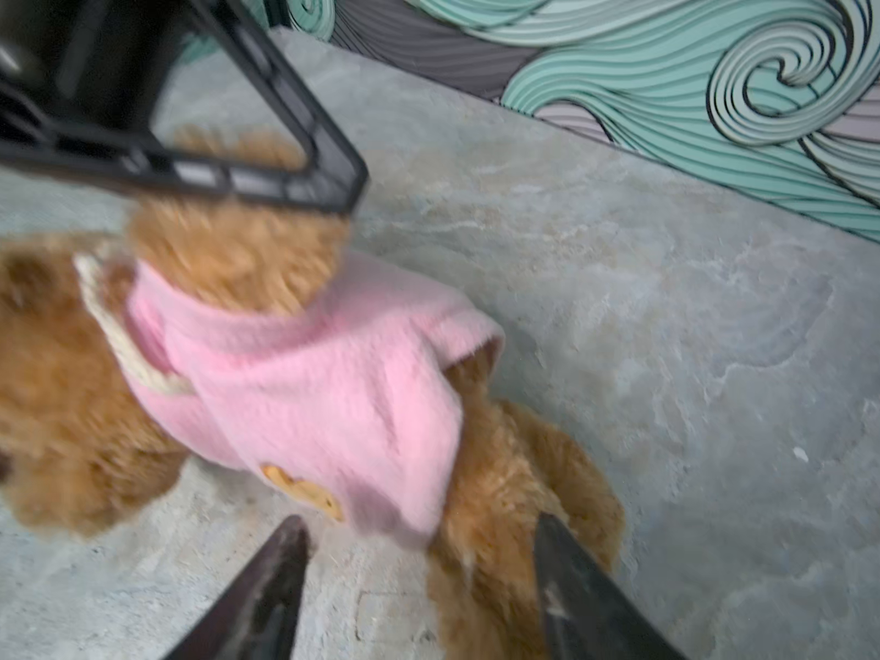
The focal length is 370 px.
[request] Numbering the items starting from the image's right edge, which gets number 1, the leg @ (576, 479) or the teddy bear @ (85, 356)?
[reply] the leg
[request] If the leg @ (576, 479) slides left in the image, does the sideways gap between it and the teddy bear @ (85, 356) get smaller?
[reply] yes
